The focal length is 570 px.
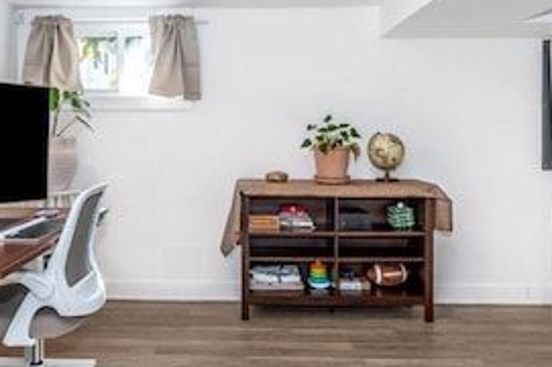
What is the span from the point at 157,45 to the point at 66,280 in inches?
88.0

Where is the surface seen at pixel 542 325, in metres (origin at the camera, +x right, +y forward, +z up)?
(1.70, 4.00, -0.90)

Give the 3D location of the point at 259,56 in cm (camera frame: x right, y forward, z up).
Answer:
(-14, 421, 96)

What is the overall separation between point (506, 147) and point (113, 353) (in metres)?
3.06

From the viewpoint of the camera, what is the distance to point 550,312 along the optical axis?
14.0 feet

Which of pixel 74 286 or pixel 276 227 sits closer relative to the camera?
pixel 74 286

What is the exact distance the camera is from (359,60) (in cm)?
426

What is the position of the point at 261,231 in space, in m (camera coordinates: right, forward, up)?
(-0.12, 3.93, -0.31)

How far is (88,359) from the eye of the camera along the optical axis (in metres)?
3.10

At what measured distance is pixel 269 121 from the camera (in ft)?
14.0

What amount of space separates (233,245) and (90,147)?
4.25 feet

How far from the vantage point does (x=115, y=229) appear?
166 inches

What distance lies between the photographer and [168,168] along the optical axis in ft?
13.8

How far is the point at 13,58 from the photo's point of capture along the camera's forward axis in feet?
13.0

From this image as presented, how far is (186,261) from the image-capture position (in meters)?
4.27

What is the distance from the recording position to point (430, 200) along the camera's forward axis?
3921mm

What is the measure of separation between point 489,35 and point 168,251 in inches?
110

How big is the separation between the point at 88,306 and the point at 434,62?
3108mm

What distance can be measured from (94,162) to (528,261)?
10.6ft
